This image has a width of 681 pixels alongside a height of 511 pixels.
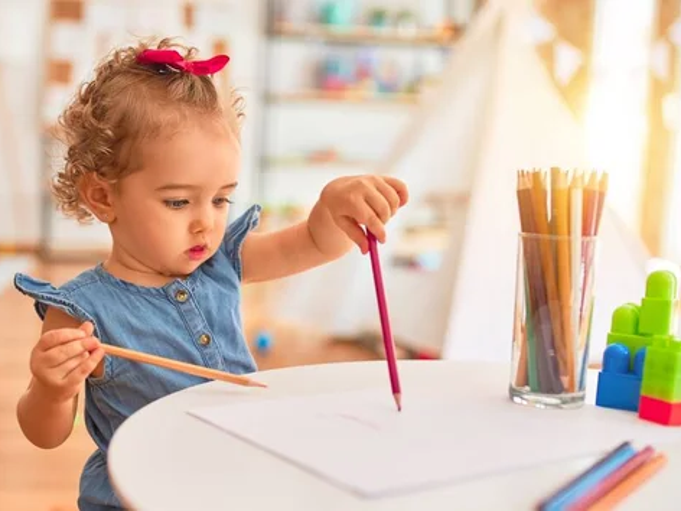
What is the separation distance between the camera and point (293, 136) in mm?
5510

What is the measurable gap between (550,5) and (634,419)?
6.98ft

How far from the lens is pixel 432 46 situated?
5445 mm

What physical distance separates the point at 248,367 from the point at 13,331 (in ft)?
8.11

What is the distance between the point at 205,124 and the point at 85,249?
4578 millimetres

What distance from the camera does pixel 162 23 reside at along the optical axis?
525 cm

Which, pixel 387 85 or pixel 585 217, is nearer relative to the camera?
pixel 585 217

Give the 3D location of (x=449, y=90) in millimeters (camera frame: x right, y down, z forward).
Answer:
(293, -444, 2678)

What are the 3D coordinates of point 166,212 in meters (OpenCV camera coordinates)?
(-0.15, -0.04, 0.87)

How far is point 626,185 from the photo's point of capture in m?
3.96

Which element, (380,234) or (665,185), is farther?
(665,185)

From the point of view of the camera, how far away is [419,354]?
2.69 m

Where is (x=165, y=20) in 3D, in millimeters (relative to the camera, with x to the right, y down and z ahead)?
(-926, -1238, 5251)

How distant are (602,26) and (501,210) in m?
1.71

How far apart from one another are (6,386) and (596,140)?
1.91 m

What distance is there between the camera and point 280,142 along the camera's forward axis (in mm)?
5509

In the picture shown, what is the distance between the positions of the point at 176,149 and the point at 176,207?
2.0 inches

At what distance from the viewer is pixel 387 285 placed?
2.86 metres

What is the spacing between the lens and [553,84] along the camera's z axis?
8.45 ft

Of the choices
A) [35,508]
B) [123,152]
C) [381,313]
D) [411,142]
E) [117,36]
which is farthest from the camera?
[117,36]

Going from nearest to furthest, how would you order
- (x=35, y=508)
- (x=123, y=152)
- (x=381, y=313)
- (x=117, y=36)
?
(x=381, y=313) → (x=123, y=152) → (x=35, y=508) → (x=117, y=36)

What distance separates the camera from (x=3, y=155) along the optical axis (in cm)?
527
